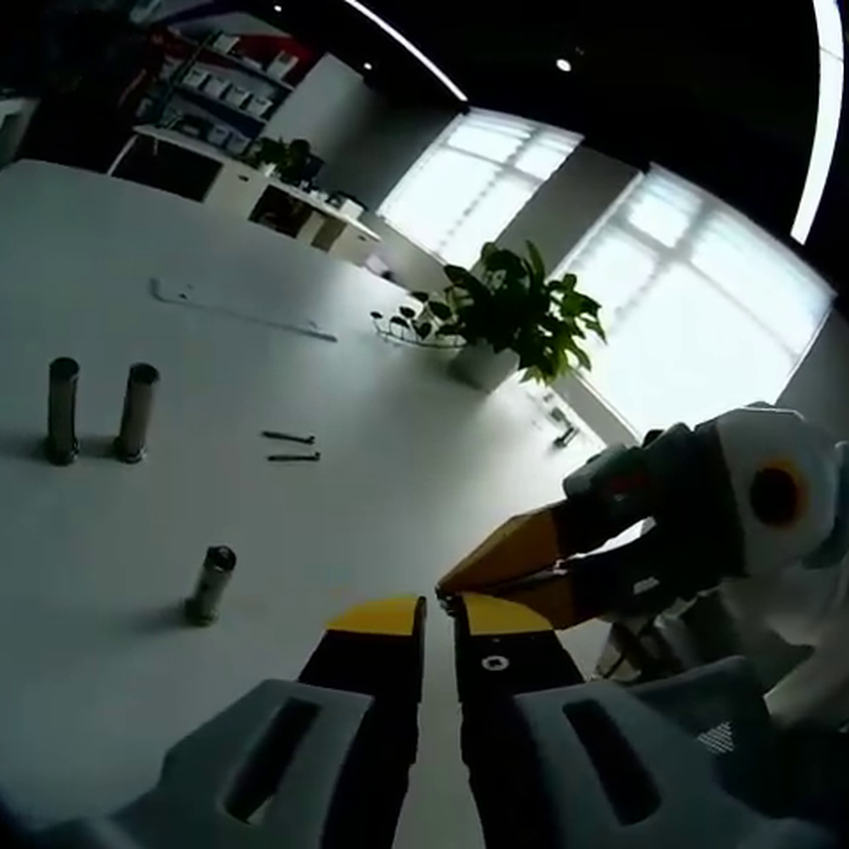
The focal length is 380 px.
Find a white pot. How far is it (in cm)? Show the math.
Pixel: (476, 363)
Endpoints: (460, 353), (506, 375)
Span in the image = √((506 - 460)² + (375 - 353)²) = 51 px
True span ≈ 12.0 cm
Depth = focal length · true span / span in the image = 380 · 12.0 / 51 = 89.4 cm
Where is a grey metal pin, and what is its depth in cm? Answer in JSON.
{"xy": [144, 375], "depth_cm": 16.8}
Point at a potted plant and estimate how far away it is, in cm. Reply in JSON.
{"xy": [512, 319], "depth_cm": 78.4}
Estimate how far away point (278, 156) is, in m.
2.23
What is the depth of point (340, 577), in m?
0.24
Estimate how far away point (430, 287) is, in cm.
320.7
